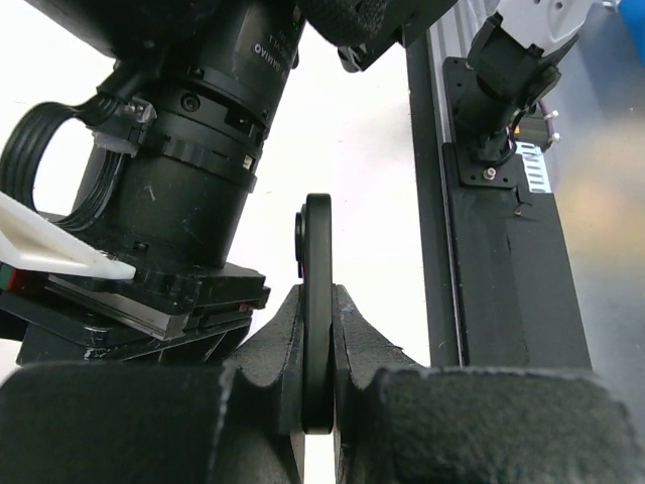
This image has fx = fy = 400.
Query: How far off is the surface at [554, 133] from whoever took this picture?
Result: 497 mm.
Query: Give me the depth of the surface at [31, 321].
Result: 99 mm.
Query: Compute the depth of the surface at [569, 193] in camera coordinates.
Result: 478 mm.
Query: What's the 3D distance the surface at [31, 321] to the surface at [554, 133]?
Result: 565 mm.
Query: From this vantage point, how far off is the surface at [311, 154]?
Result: 455 mm.
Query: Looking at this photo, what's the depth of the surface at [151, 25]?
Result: 102 mm.
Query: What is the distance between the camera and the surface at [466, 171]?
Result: 458 mm.
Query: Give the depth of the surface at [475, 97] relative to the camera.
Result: 451 mm.
